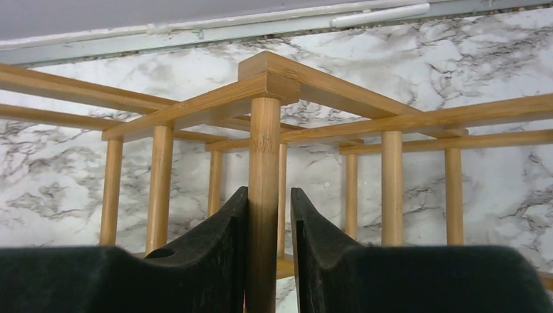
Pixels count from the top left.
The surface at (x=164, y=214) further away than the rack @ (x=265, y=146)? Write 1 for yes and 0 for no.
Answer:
1
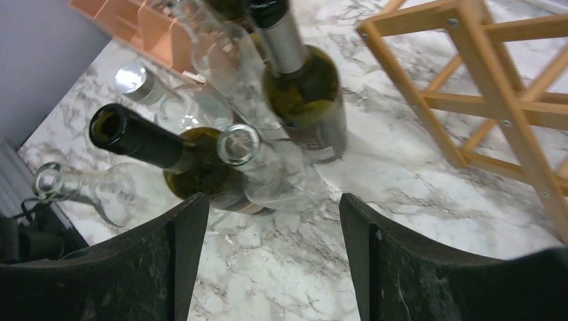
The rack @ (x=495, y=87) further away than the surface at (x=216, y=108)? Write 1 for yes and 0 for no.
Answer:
0
